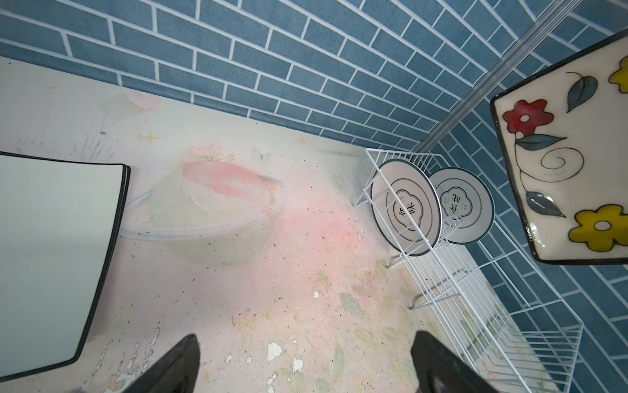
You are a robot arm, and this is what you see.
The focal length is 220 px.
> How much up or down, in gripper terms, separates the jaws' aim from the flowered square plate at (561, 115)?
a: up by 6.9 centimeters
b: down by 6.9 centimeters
a: up by 6.9 centimeters
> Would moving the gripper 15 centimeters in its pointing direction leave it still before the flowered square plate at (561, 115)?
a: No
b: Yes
b: Yes
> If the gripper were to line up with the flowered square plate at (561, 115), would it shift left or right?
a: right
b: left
a: right
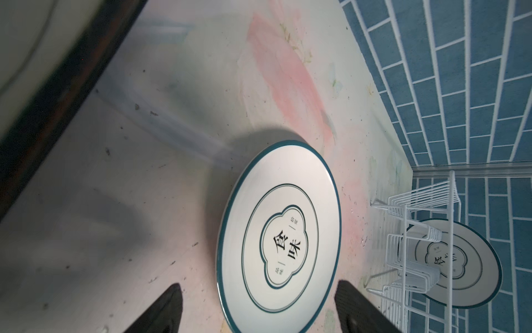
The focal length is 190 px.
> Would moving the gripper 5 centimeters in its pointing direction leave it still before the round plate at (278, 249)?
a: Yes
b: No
a: Yes
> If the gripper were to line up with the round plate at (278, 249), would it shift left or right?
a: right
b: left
a: right
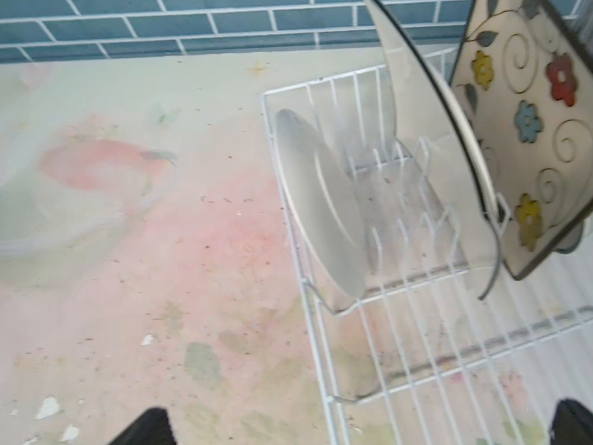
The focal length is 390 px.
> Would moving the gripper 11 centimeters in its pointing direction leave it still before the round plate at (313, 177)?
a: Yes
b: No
a: Yes
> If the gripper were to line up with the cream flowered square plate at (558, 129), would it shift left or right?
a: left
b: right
b: right
